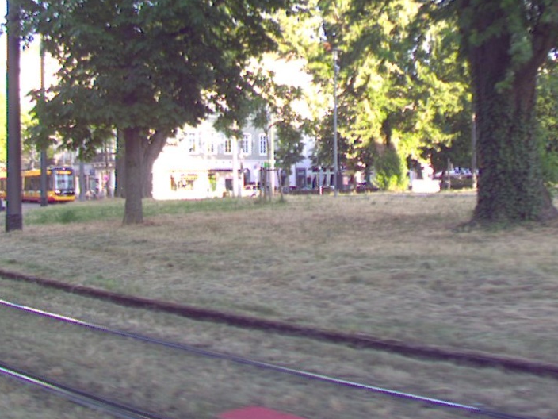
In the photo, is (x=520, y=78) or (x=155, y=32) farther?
(x=155, y=32)

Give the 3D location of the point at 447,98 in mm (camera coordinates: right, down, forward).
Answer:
(12146, -7813, 56685)

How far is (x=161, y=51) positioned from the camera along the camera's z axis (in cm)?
1760

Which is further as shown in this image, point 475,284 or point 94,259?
point 94,259

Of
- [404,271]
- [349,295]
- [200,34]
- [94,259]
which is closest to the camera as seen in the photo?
[349,295]

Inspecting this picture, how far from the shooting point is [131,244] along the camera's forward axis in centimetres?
1433

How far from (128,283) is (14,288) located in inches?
86.3

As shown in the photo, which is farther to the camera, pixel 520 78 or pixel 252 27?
pixel 252 27

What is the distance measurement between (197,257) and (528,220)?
5718 mm

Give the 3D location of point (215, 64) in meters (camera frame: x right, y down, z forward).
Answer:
(-1.50, -3.34, 18.68)

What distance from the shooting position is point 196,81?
20116mm

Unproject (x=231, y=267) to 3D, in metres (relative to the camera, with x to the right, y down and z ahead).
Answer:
(-0.63, 0.74, 10.50)

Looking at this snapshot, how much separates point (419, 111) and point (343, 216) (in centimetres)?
4348

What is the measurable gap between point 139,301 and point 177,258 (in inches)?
119

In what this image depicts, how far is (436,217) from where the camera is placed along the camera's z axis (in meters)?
17.6

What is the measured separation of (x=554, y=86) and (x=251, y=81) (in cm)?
751

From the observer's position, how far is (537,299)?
7.20 metres

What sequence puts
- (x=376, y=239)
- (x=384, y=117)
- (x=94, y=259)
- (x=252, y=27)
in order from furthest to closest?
(x=384, y=117) > (x=252, y=27) > (x=376, y=239) > (x=94, y=259)

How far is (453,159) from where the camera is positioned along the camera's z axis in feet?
251

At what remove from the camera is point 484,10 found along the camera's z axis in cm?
1277

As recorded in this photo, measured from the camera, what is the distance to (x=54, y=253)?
1380 centimetres

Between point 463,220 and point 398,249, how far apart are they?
5.86m

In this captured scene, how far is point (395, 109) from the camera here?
6527 centimetres
